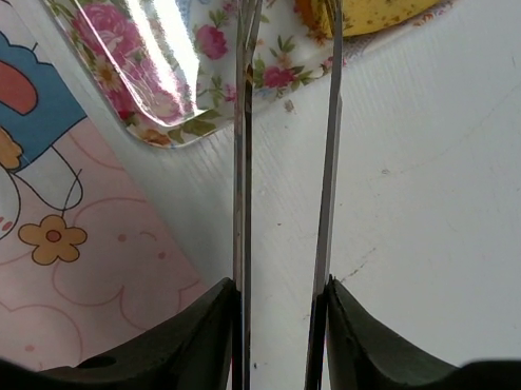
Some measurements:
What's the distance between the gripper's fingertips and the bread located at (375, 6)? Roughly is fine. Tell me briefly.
Estimated at 149 mm.
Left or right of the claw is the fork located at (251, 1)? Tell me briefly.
I'm going with left.
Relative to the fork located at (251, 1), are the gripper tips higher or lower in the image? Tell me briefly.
In the image, the gripper tips appear lower than the fork located at (251, 1).
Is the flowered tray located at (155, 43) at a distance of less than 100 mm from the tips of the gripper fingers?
no
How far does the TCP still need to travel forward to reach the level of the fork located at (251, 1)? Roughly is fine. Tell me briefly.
137 mm more.
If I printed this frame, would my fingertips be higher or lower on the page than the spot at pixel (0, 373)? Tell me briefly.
In the frame, the fingertips appear higher than the spot at pixel (0, 373).
